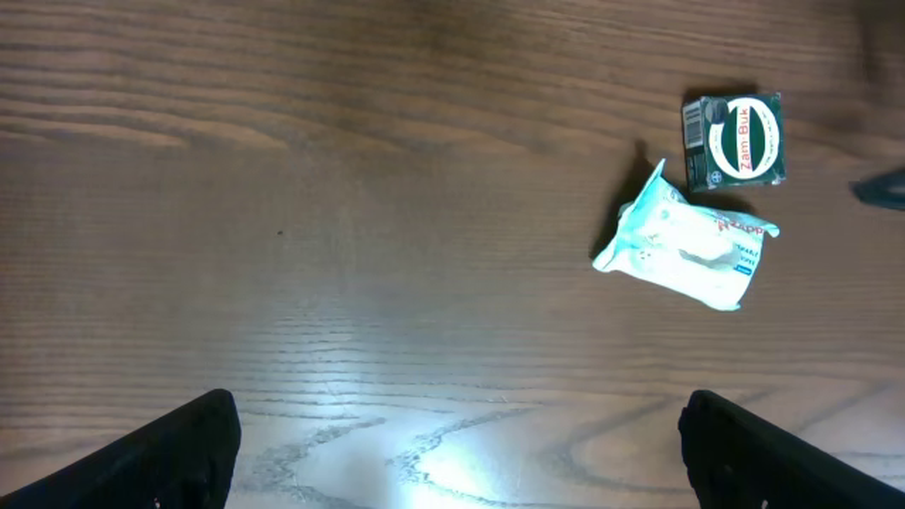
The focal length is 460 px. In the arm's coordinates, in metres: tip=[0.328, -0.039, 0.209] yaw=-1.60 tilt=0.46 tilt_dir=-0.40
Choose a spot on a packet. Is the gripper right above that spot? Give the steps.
Packet: at (686, 246)
Spot straight below the gripper: (396, 296)
Gap right in the image ≈ 0.190 m
Gap up in the image ≈ 0.036 m
Image right, in the arm's axes = (cos(yaw), sin(yaw)) = (cos(-1.60), sin(-1.60)) = (-0.029, -1.000)
Image up, in the arm's axes = (-sin(yaw), cos(yaw)) = (1.000, -0.029)
Move = gap right × image right + gap up × image up = 0.190 × (-0.029, -1.000) + 0.036 × (1.000, -0.029) = (0.030, -0.191) m
New position = tip + move = (0.328, -0.039) + (0.030, -0.191) = (0.358, -0.230) m
Length of the move = √(0.030² + (-0.191)²) = 0.193 m
Lined up (within 0.02 m)? 0.193 ≥ 0.02, so no
